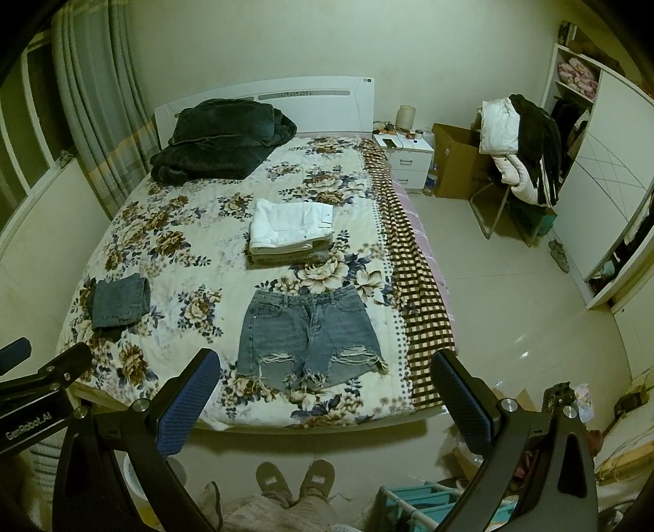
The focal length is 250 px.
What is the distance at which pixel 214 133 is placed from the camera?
4.293ft

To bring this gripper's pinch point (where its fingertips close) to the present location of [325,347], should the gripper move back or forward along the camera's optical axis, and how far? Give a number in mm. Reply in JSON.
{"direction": "forward", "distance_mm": 608}

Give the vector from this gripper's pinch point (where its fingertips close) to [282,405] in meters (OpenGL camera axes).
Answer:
(-0.124, -0.344, -0.538)

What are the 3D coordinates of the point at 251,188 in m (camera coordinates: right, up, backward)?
(-0.384, 0.465, -1.246)

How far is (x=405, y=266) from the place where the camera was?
910 mm

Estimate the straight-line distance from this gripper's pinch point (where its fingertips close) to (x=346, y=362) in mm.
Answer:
639

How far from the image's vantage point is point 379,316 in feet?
2.62

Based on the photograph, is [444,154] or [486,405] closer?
[486,405]

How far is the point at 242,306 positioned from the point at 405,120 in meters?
1.92

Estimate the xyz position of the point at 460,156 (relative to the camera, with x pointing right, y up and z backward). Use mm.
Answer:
(1112, 972, -1666)

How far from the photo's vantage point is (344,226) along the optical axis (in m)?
1.06

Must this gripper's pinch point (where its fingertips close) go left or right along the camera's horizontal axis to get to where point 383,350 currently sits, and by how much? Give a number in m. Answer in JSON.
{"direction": "right", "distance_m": 0.182}

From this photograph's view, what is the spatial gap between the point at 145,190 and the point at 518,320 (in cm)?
265.5

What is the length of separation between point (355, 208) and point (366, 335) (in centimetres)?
62.1

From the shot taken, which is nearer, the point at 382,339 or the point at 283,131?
the point at 382,339

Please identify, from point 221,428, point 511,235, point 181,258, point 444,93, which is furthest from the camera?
point 511,235

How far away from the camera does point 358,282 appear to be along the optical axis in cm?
87.8

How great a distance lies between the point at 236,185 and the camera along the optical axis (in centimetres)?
126.7

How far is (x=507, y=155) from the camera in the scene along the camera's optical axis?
1284 mm

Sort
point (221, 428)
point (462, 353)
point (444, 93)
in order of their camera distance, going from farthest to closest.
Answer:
point (444, 93) > point (462, 353) > point (221, 428)

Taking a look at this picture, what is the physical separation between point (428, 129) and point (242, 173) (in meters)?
1.66

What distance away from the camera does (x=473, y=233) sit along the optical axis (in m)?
1.78

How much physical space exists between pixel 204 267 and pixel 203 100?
156.5 centimetres

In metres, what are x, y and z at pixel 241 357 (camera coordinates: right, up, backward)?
(-0.257, -0.253, -0.730)

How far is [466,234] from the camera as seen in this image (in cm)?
177.7

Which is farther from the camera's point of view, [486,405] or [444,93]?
[444,93]

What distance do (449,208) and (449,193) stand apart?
0.571 feet
